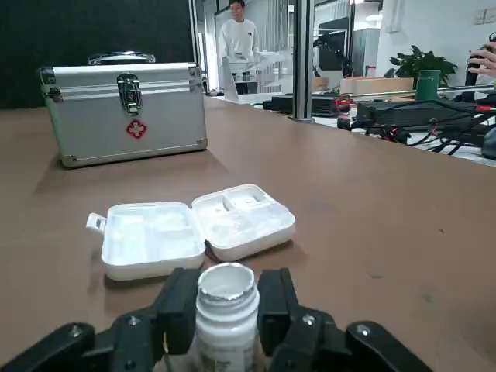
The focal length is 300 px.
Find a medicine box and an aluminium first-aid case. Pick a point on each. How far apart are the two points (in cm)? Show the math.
Medicine box: pixel (194, 228), depth ≈ 26.6 cm
Aluminium first-aid case: pixel (125, 108), depth ≈ 49.2 cm
Offset in the image plane ≈ 23.0 cm
Depth offset = 49.2 − 26.6 = 22.6 cm
Straight-line distance = √(offset in the image plane² + depth offset²) = √(23.0² + 22.6²) = 32.2 cm
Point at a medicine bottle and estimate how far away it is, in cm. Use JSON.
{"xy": [225, 314], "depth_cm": 12.3}
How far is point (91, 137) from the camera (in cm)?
48.9
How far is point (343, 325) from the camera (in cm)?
17.8
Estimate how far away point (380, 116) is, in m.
0.672
